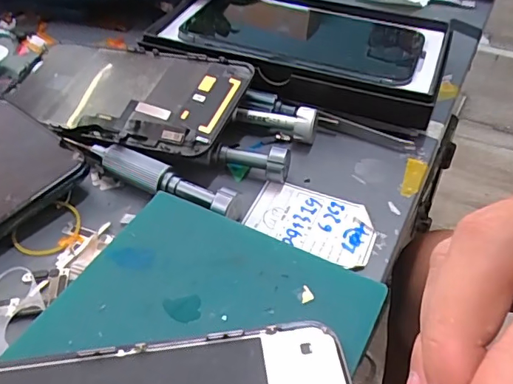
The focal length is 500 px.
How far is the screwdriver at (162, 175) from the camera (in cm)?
24.3
